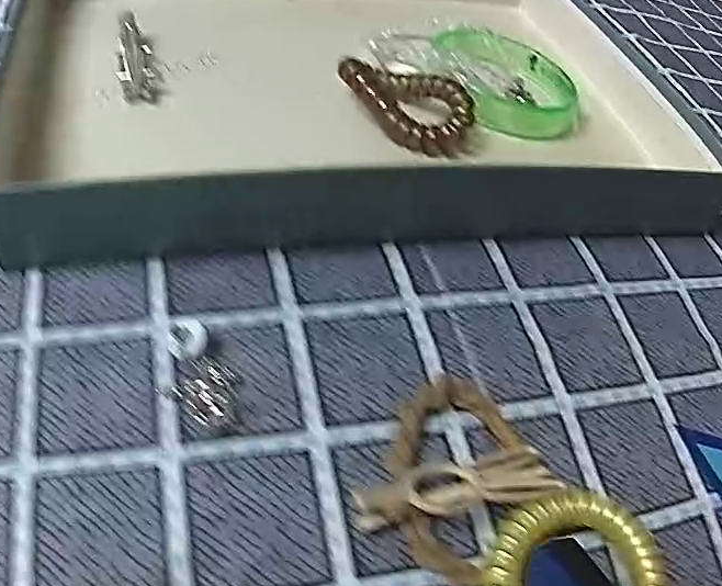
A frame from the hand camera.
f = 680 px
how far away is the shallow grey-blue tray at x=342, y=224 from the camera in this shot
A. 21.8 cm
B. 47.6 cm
A.
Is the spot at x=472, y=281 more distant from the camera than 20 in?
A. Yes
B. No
B.
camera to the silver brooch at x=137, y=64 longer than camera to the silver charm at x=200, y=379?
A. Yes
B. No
A.
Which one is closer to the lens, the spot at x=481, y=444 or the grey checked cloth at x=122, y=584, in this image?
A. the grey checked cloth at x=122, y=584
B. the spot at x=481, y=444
A.
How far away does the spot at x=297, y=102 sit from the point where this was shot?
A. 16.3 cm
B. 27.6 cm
B.
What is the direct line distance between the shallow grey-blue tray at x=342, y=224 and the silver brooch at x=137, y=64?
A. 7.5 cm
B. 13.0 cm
B.
